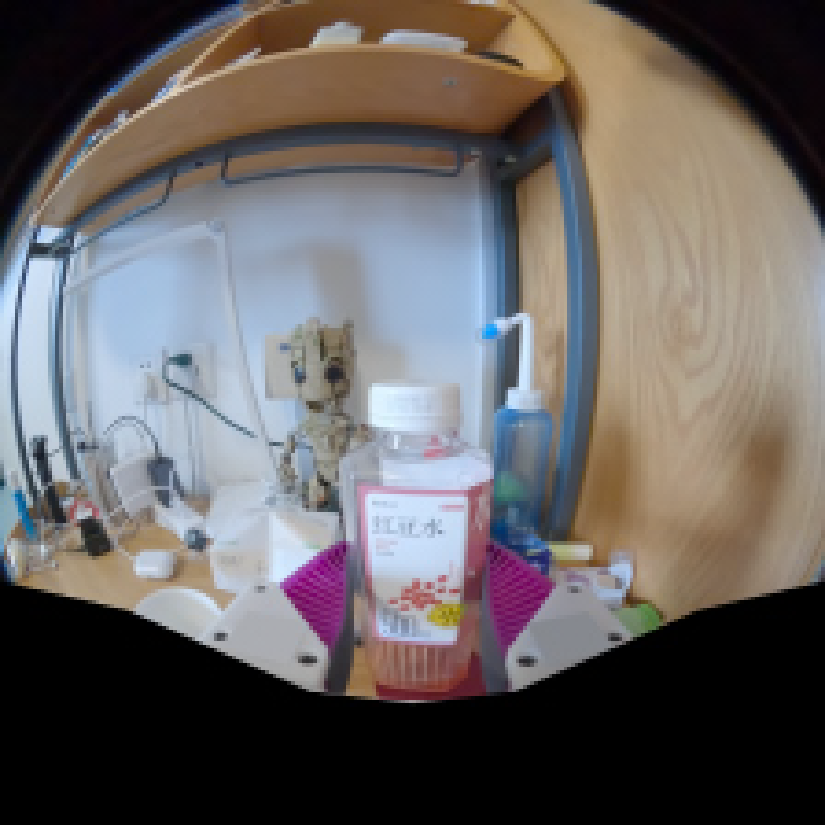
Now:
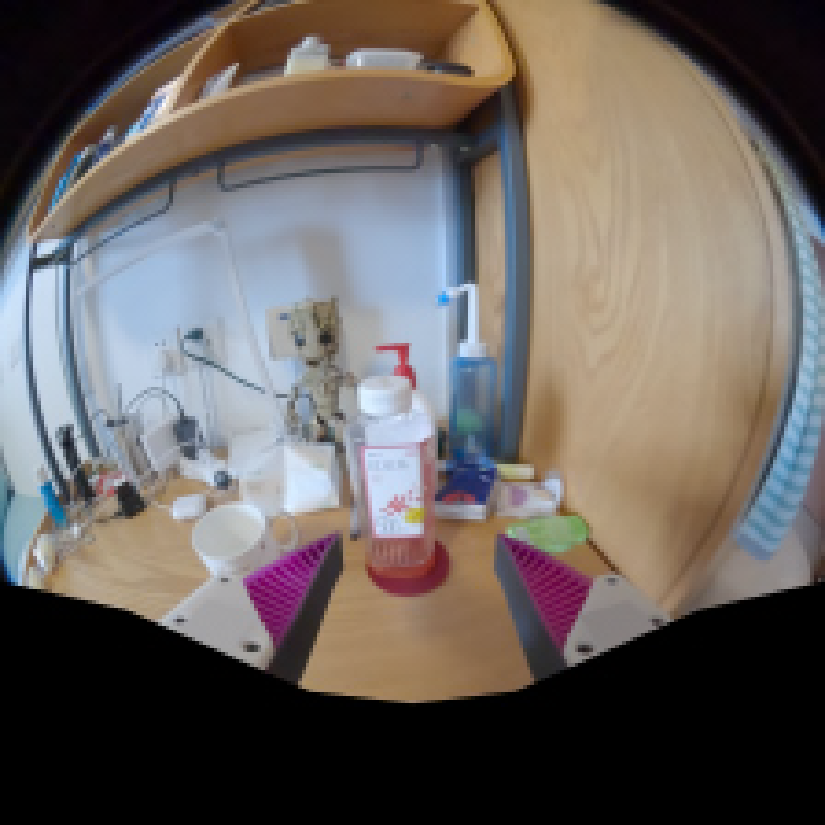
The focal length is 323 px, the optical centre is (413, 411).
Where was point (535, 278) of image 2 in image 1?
[605, 307]
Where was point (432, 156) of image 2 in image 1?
[471, 168]
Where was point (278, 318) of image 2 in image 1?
[278, 348]
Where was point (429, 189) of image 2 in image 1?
[465, 206]
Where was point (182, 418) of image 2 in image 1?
[157, 456]
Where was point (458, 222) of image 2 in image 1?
[500, 247]
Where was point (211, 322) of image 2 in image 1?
[202, 346]
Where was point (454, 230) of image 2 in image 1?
[495, 255]
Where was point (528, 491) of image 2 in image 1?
[590, 578]
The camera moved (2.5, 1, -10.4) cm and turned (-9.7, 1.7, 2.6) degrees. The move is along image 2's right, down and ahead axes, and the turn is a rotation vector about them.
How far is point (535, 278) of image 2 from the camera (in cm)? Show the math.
In image 1: (605, 307)
Lens distortion: too large to triangulate
Estimated depth ≈ 34.6 cm
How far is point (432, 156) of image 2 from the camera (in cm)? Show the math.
In image 1: (471, 168)
Lens distortion: too large to triangulate
Estimated depth ≈ 43.4 cm
